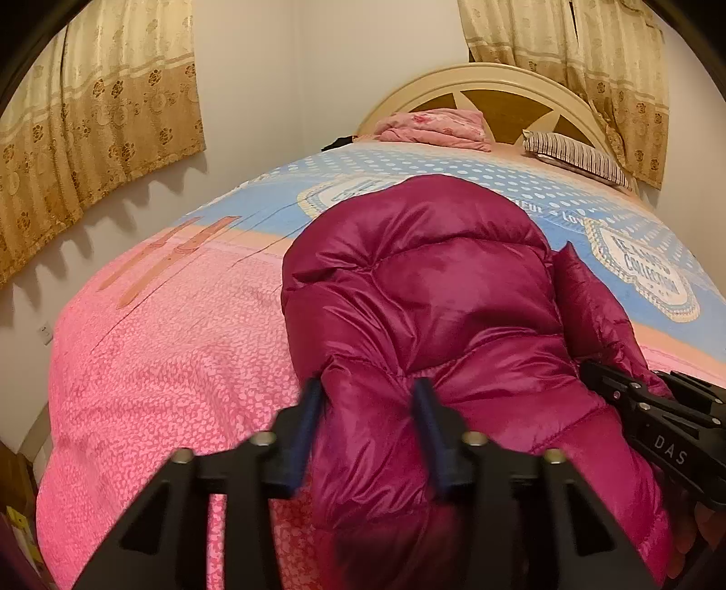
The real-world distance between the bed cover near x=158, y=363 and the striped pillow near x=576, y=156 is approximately 163.1 centimetres.
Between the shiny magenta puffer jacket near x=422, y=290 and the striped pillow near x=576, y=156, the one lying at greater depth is the striped pillow.
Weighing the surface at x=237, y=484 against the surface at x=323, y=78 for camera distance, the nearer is the surface at x=237, y=484.
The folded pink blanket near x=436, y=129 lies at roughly 106.8 centimetres from the camera.
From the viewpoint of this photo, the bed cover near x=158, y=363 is 20.0 centimetres away.
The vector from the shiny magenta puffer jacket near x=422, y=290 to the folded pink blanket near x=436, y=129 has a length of 129.9 centimetres.
